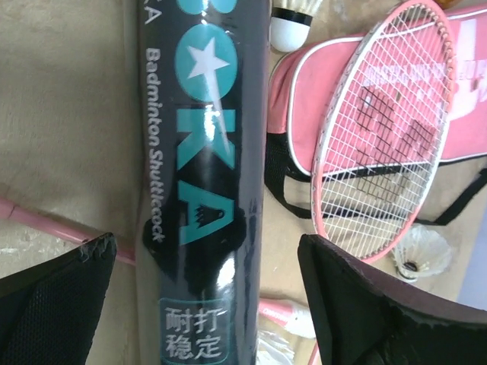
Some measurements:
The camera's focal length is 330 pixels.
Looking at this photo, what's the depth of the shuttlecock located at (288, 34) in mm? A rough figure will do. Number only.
208
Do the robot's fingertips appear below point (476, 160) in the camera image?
yes
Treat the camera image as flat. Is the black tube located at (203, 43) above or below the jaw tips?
above
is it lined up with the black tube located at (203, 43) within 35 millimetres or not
no
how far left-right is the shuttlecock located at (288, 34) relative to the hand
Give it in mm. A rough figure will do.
44 right
